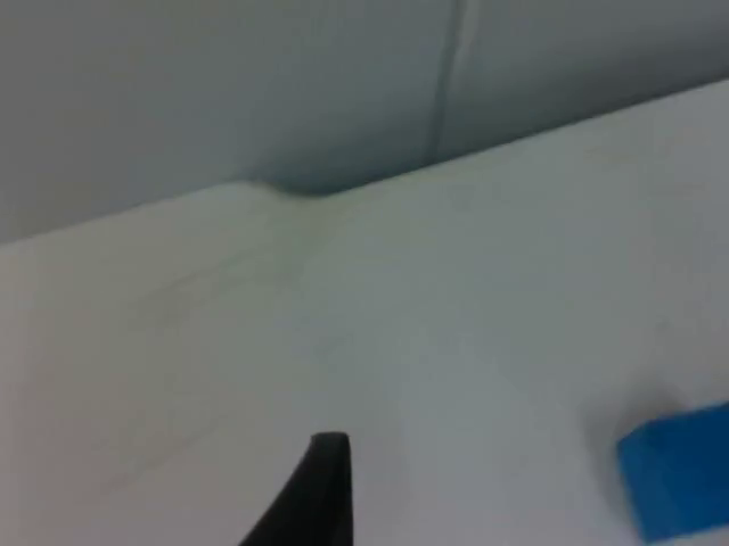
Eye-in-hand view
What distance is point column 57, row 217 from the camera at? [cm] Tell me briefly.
Point column 57, row 217 is at a depth of 41.3cm.
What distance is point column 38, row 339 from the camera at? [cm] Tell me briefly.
Point column 38, row 339 is at a depth of 38.2cm.
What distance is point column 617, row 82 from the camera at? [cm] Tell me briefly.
Point column 617, row 82 is at a depth of 49.4cm.
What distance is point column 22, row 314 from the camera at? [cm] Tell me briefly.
Point column 22, row 314 is at a depth of 38.8cm.
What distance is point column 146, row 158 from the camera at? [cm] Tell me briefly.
Point column 146, row 158 is at a depth of 40.4cm.
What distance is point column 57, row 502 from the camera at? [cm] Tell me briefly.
Point column 57, row 502 is at a depth of 34.6cm.
